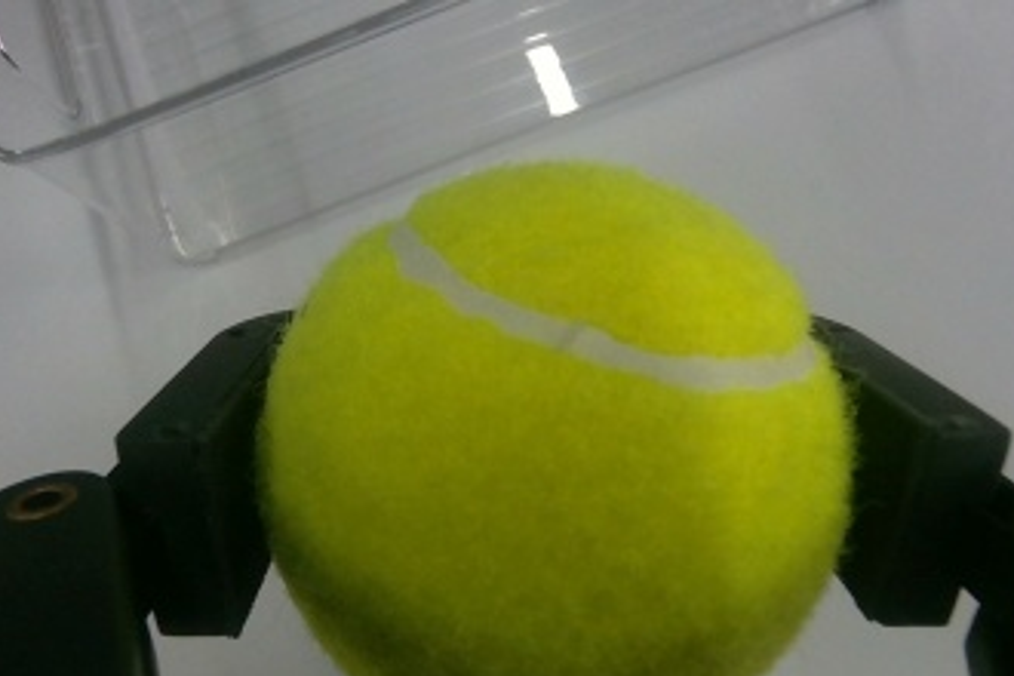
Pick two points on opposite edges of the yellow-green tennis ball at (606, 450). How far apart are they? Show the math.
Actual span ≈ 6.6 cm
Endpoints: (262, 450), (849, 450)
Apparent span = 849 − 262 = 587 px
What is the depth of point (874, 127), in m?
0.209
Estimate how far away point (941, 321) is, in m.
0.197
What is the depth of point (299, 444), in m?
0.071
